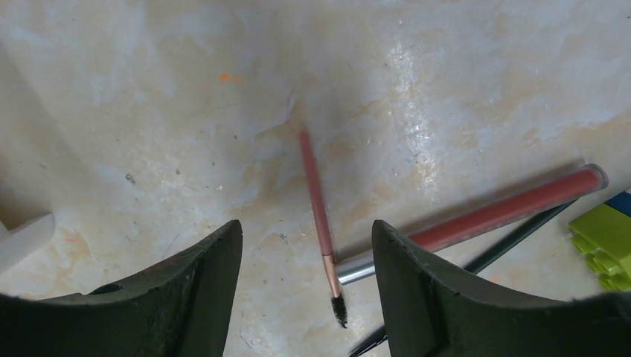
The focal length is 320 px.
[request] Quick one: lateral offset from the jaws to the thin brush at (321, 219) in centimeters? Leave out the unit. Positive means right.
[reply] 0.7
[request] How far is the thin brush at (321, 219) in front of your fingers, counting only the direction they point in centimeters? Leave out the unit.
[reply] 1.3
